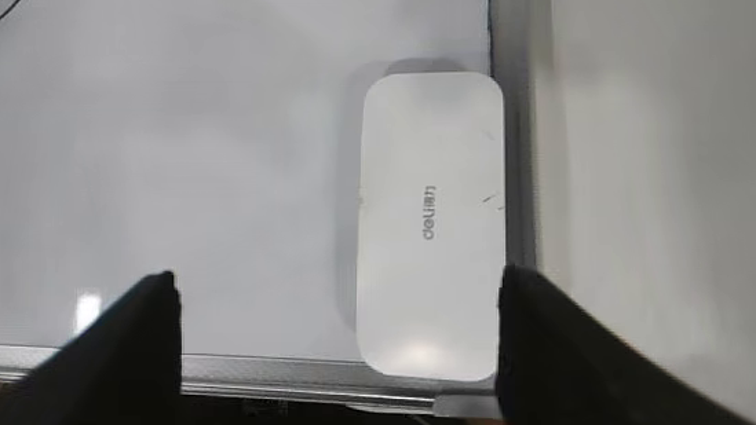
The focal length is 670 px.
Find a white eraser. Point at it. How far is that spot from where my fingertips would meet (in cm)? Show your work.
Where the fingertips would meet: at (335, 315), depth ≈ 12.1 cm
White eraser: at (431, 251), depth ≈ 28.2 cm
Ahead = object depth - fingertip depth = 28.2 - 12.1 = 16.1 cm
Right of the fingertips ≈ 3.9 cm
Down from the fingertips ≈ 0.7 cm
Total distance = sqrt(ahead^2 + right^2 + down^2) = sqrt(16.1^2 + 3.9^2 + 0.7^2) = 16.6 cm
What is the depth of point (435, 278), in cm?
28.1
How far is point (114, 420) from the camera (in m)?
0.090
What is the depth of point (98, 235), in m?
0.355
